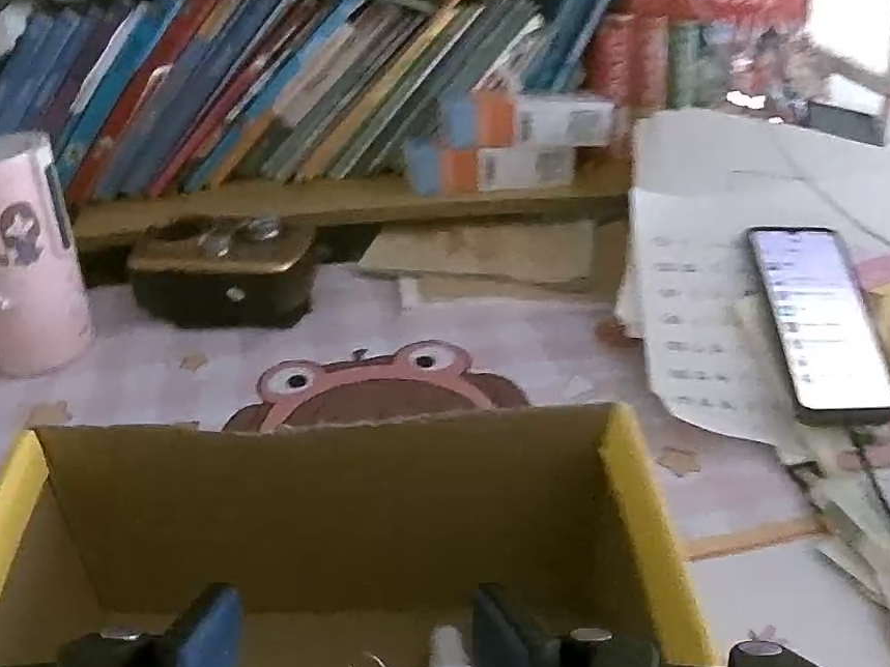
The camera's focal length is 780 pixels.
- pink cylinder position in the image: (18, 257)
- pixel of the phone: (821, 324)
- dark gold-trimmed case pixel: (225, 272)
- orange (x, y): not visible
